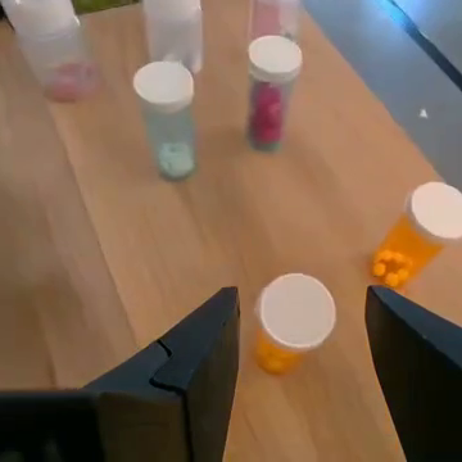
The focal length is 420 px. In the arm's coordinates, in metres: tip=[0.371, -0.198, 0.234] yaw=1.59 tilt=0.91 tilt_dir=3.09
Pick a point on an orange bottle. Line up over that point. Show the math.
Orange bottle: at (291, 320)
Going straight down, the gripper lands at: (294, 335)
Gap right in the picture ≈ 0.000 m
Gap up in the picture ≈ 0.006 m
Picture right, in the arm's axes = (cos(yaw), sin(yaw)) = (cos(1.59), sin(1.59)) = (-0.019, 1.000)
Picture up, in the arm's axes = (-sin(yaw), cos(yaw)) = (-1.000, -0.019)
Move = gap right × picture right + gap up × picture up = 0.000 × (-0.019, 1.000) + 0.006 × (-1.000, -0.019) = (-0.006, 0.000) m
Target = tip + move = (0.371, -0.198) + (-0.006, 0.000) = (0.365, -0.198) m
Length of the move = √((-0.006)² + 0.000²) = 0.006 m
Lined up before moving (within 0.02 m)? 0.006 < 0.02, so yes
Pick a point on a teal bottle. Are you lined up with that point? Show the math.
Teal bottle: at (167, 121)
Going straight down, the gripper lands at: (294, 335)
Gap right in the picture ≈ -0.054 m
Gap up in the picture ≈ 0.099 m
Picture right, in the arm's axes = (cos(yaw), sin(yaw)) = (cos(1.59), sin(1.59)) = (-0.019, 1.000)
Picture up, in the arm's axes = (-sin(yaw), cos(yaw)) = (-1.000, -0.019)
Move = gap right × picture right + gap up × picture up = -0.054 × (-0.019, 1.000) + 0.099 × (-1.000, -0.019) = (-0.098, -0.056) m
Target = tip + move = (0.371, -0.198) + (-0.098, -0.056) = (0.273, -0.254) m
Length of the move = √((-0.098)² + (-0.056)²) = 0.113 m
Lined up (within 0.02 m)? 0.113 ≥ 0.02, so no
